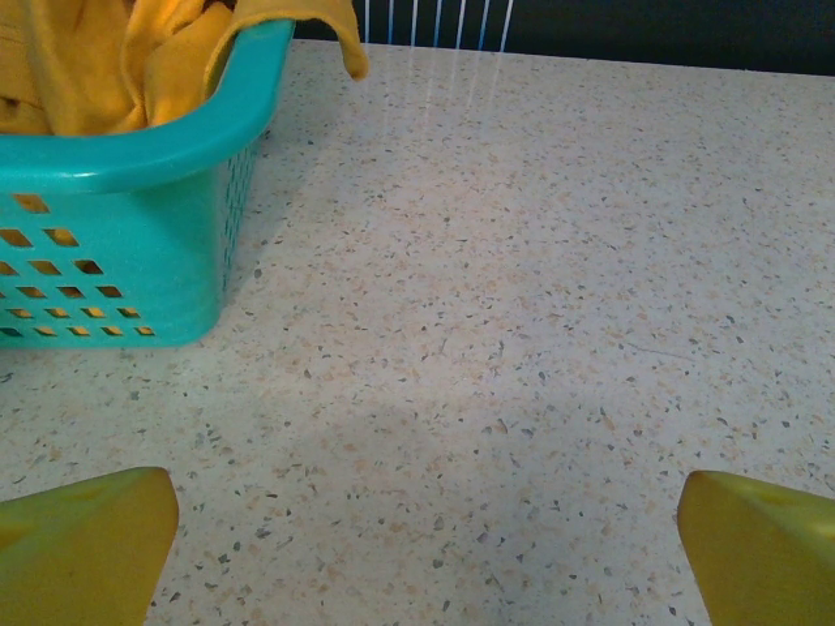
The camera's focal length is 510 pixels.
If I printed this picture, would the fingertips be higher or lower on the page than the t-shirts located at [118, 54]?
Lower
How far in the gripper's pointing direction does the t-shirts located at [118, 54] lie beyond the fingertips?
12.1 centimetres
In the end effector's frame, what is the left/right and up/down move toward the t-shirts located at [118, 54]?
Left 10.4 centimetres / up 7.3 centimetres
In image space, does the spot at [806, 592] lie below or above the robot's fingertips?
Below
